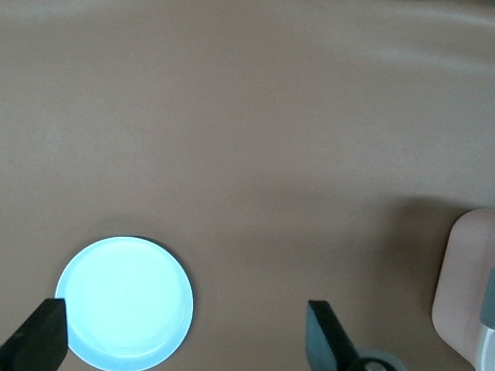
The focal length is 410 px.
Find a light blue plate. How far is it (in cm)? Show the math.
Location: (126, 290)
Edges: (109, 238), (143, 369)
Size in pixels = sqrt((143 - 109)^2 + (369 - 238)^2) = 135 px
Actual size: about 18.6 cm
Distance = focal length * actual size / size in pixels = 410 * 18.6 / 135 = 56.5 cm
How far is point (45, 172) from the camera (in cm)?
56.0
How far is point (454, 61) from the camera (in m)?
0.57
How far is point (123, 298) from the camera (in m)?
0.56
